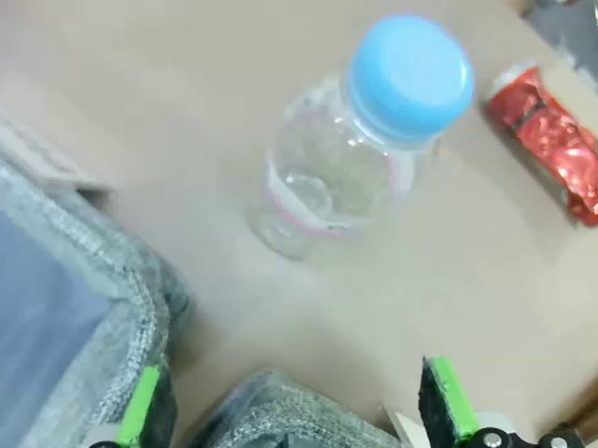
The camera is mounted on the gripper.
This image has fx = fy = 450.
estimated depth of the crushed red can at (556, 145) ... 26.5 cm.
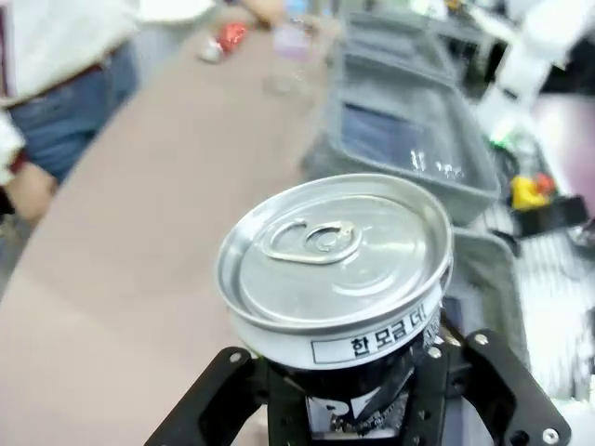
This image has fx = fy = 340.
estimated depth of the surface at (556, 179) ... 68.3 cm.
